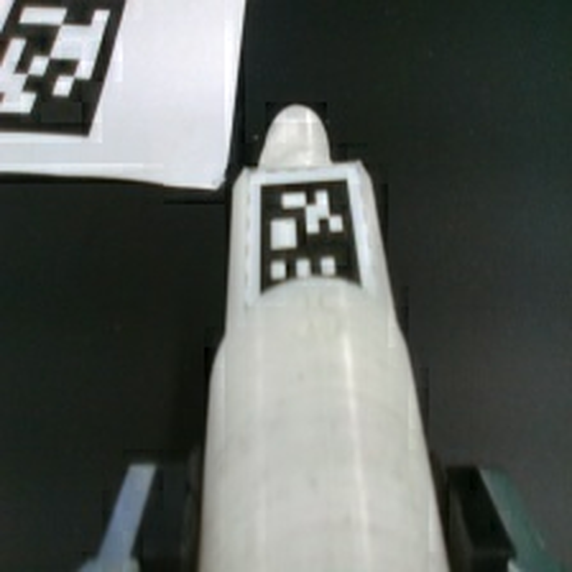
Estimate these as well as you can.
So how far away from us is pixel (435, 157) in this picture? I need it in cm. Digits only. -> 13.9
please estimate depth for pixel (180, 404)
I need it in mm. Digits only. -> 108
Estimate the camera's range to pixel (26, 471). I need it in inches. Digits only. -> 4.0
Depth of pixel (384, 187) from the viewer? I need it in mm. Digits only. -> 135
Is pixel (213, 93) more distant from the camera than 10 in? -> No.
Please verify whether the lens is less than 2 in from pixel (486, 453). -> No.
